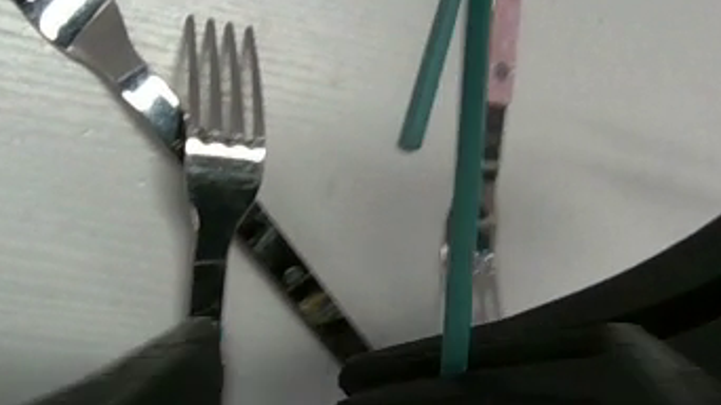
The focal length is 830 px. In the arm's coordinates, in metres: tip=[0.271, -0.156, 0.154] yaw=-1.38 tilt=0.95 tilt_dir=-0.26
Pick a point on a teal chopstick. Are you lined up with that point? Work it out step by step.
Teal chopstick: pixel (447, 7)
Spot straight below the gripper: (201, 277)
Error right in the picture ≈ 0.092 m
Error up in the picture ≈ 0.096 m
Picture right, in the arm's axes = (cos(yaw), sin(yaw)) = (cos(-1.38), sin(-1.38)) = (0.190, -0.982)
Picture up, in the arm's axes = (-sin(yaw), cos(yaw)) = (0.982, 0.190)
Move = error right · picture right + error up · picture up = 0.092 · (0.190, -0.982) + 0.096 · (0.982, 0.190) = (0.112, -0.072) m
Target = tip + move = (0.271, -0.156) + (0.112, -0.072) = (0.383, -0.228) m
Length of the move = √(0.112² + (-0.072)²) = 0.133 m
Lined up (within 0.02 m)? 0.133 ≥ 0.02, so no
